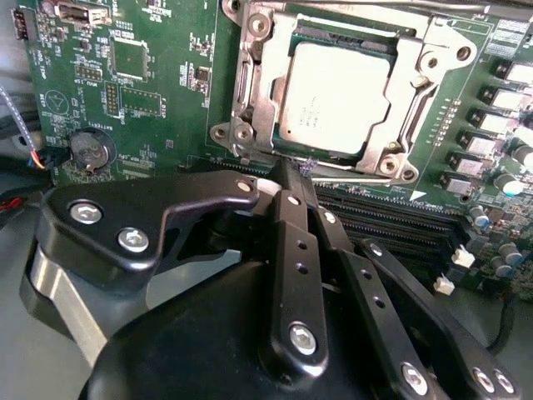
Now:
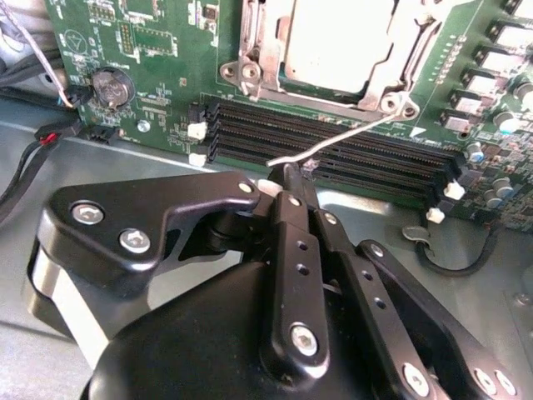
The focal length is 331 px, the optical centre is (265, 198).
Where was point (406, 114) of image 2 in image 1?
[405, 177]
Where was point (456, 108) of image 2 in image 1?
[457, 170]
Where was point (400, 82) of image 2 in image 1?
[397, 144]
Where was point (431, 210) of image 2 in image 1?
[439, 280]
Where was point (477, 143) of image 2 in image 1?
[480, 207]
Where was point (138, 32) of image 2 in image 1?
[125, 93]
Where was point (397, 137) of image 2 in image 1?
[397, 202]
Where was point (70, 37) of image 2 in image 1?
[51, 97]
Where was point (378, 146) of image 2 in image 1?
[378, 211]
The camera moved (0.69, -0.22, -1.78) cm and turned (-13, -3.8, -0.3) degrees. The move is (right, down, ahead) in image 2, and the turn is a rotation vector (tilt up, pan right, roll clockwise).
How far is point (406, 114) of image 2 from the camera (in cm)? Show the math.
Match in image 1: (405, 177)
Lens distortion: small
Corrected for the turn = (405, 177) rotated by (13, 3.8, 0.3) degrees = (439, 98)
Disparity in x = 439 − 406 = 33 px
Pixels from centre = 439 − 265 = 174 px
Depth = (focal length × move right − pixels from centre × move ahead) / disparity = (331 × 0.69 − 174 × (-1.78)) / 33 = (228.39 − (-309.72)) / 33 = 538.11 / 33 = 16.3 cm
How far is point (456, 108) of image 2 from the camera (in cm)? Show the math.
Match in image 1: (457, 170)
Lens distortion: small
Corrected for the turn = (457, 170) rotated by (13, 3.8, 0.3) degrees = (498, 90)
Disparity in x = 498 − 456 = 42 px
Pixels from centre = 498 − 265 = 233 px
Depth = (focal length × move right − pixels from centre × move ahead) / disparity = (331 × 0.69 − 233 × (-1.78)) / 42 = (228.39 − (-414.74)) / 42 = 643.13 / 42 = 15.3 cm
